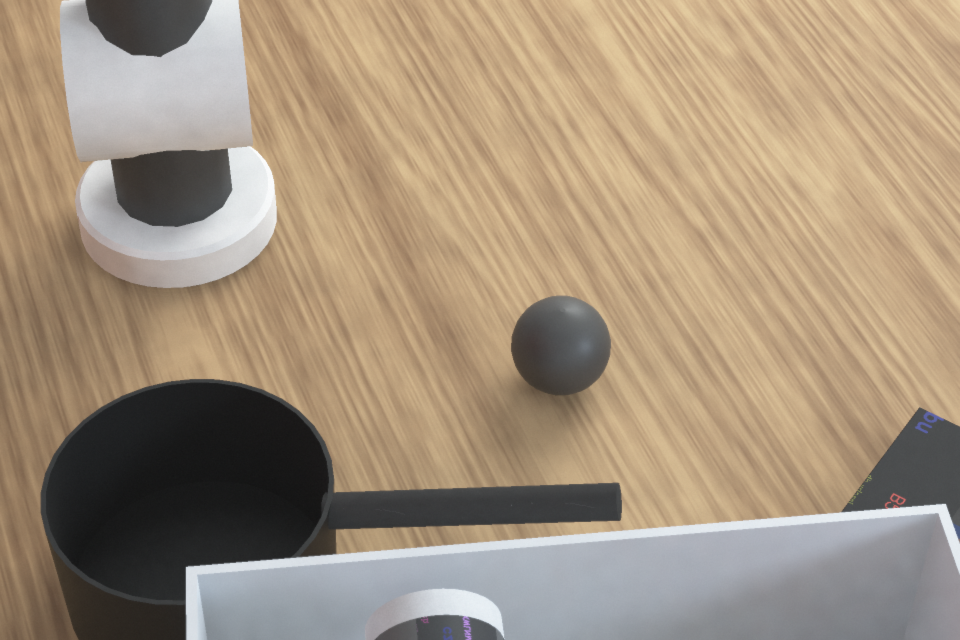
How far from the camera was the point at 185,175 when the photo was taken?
1354 millimetres

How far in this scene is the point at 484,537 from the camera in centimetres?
123.5

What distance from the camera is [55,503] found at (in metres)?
1.158

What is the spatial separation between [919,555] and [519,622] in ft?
0.719

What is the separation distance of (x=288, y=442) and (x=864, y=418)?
0.388m

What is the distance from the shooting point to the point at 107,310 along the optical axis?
54.07 inches

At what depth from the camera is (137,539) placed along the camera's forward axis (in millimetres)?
1227

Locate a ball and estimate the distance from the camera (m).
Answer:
[561,345], 1.273 m

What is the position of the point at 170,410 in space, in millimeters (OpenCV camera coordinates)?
(-191, 56, 1210)

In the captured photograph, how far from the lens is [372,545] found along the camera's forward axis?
1230mm

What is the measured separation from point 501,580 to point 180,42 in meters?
0.457

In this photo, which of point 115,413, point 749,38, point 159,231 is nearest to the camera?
point 115,413

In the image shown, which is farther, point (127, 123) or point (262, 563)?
point (127, 123)

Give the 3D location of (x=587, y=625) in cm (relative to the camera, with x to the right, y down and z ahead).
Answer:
(5.9, 16.7, 107.1)

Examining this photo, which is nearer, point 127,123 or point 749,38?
point 127,123

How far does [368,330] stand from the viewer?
136.1 cm

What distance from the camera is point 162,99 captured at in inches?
50.79

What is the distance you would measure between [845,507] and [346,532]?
31.2 centimetres
